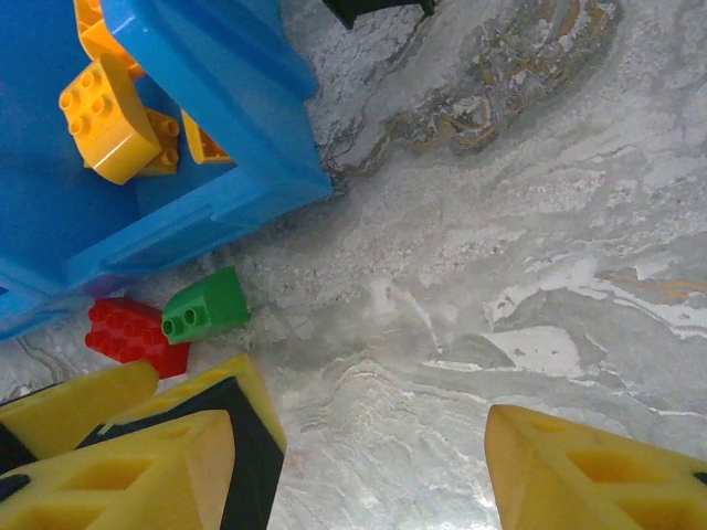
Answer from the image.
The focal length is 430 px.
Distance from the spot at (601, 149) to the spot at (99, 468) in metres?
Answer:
~0.180 m.
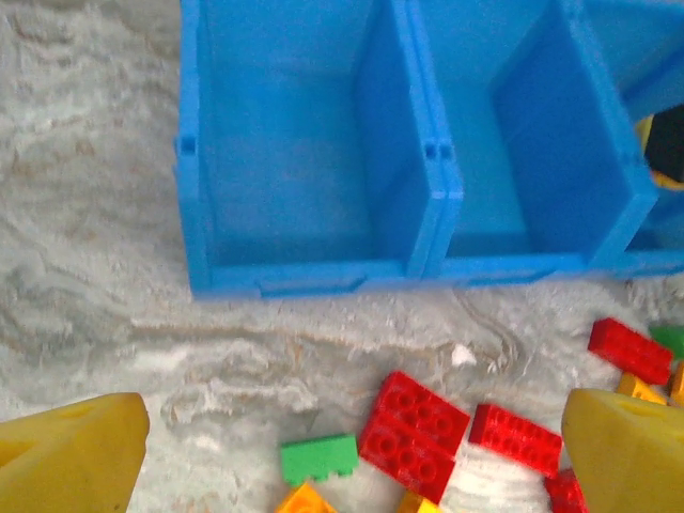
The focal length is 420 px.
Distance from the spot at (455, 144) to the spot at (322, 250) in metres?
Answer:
~0.176 m.
